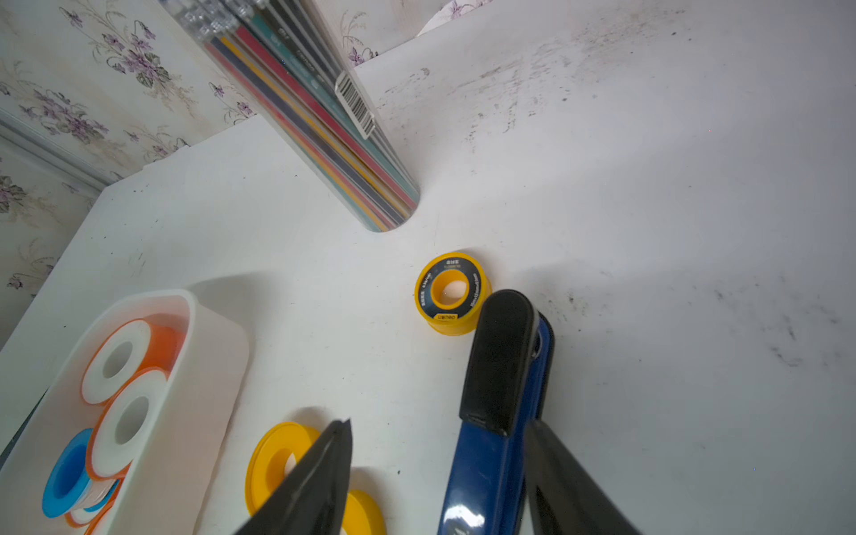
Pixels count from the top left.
What's the remaining forward stroke to the yellow roll located at (x=453, y=285)? (in inches) -> 5.3 in.
Relative to the hand, does the yellow roll located at (x=453, y=285) fall on the left or right? -> Right.
